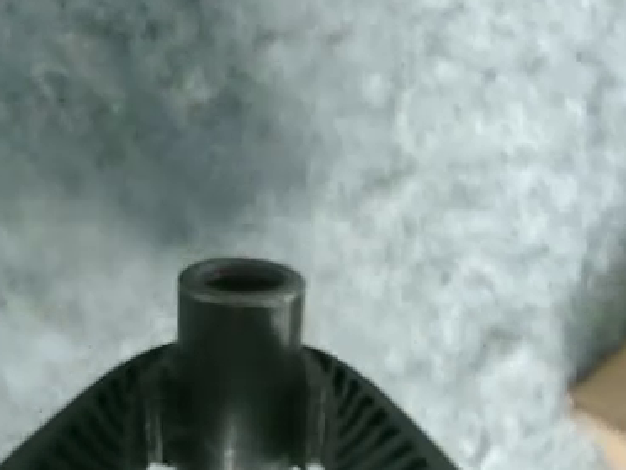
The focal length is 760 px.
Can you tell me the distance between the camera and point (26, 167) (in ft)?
0.51

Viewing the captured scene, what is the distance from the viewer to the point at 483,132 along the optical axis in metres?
0.19

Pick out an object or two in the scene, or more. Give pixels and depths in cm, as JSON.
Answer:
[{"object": "black sleeve", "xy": [239, 307], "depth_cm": 10.6}]

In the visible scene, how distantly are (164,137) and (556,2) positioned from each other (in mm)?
103

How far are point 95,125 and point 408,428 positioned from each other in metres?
0.10

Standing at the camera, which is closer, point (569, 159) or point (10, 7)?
point (10, 7)

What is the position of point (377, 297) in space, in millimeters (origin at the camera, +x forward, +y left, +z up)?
(178, -15, -15)

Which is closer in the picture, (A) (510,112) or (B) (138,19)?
(B) (138,19)

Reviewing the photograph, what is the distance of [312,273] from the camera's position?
174 millimetres

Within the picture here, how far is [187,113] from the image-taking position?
16.6 centimetres

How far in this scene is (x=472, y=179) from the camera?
0.18 metres

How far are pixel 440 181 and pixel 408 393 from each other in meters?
0.05

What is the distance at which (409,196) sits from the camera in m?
0.18

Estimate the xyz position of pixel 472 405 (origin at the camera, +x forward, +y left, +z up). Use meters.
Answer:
(0.185, -0.038, -0.041)

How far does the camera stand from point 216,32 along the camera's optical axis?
0.17m

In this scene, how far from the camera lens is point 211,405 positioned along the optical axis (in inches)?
4.35

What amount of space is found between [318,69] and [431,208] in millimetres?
42
